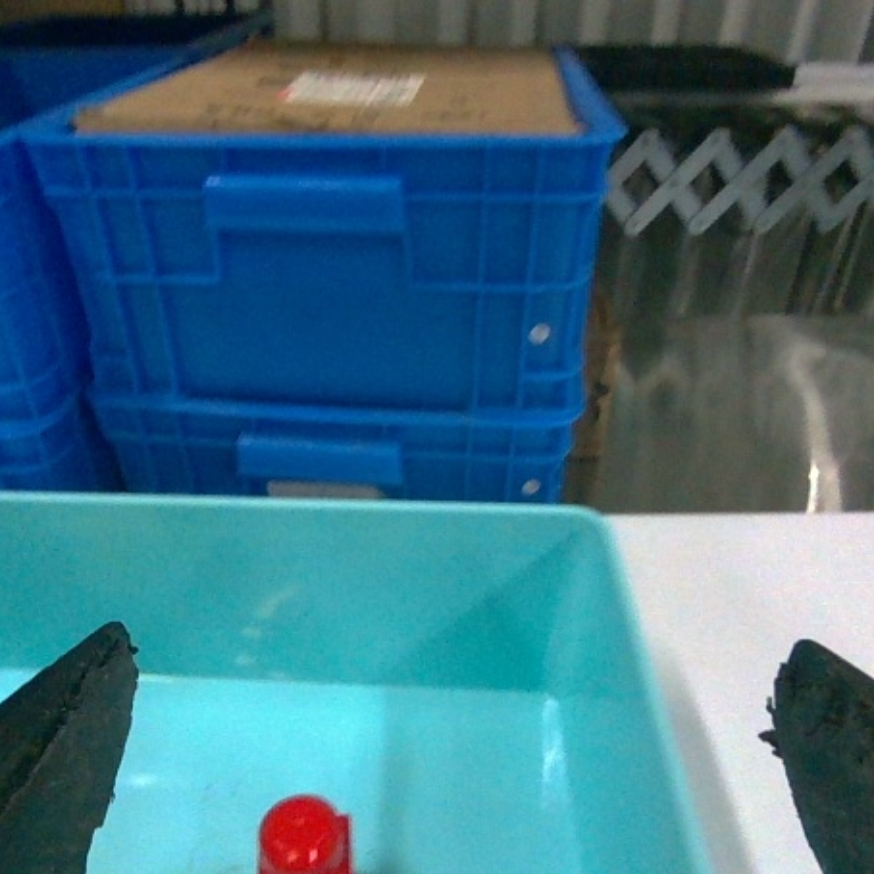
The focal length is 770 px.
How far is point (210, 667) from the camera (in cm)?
36.2
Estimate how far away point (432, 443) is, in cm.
48.2
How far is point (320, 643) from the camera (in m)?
0.349
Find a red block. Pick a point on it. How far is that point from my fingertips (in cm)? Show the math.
Where the fingertips would meet: at (453, 653), depth ≈ 10.1 cm
Red block: at (305, 859), depth ≈ 23.5 cm
Forward = object depth − fingertip depth = 23.5 − 10.1 = 13.4 cm
Right of the fingertips ≈ -3.4 cm
Down from the fingertips ≈ 9.4 cm
Straight-line distance = √(forward² + right² + down²) = √(13.4² + (-3.4)² + 9.4²) = 16.7 cm
